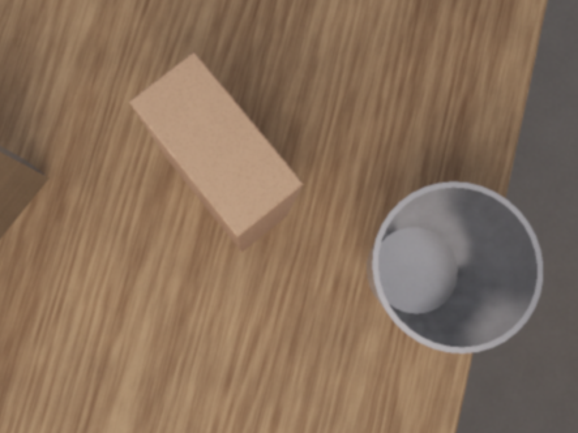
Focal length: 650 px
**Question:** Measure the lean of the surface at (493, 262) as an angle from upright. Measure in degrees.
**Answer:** ~8 degrees

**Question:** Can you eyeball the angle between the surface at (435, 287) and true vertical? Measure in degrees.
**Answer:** ~90 degrees

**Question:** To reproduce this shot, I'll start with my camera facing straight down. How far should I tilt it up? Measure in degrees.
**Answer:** ~7 degrees

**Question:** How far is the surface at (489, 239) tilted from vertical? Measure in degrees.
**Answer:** ~8 degrees

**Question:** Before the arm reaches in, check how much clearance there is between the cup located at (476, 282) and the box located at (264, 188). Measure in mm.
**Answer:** ~48 mm

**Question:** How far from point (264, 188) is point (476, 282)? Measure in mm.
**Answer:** ~183 mm

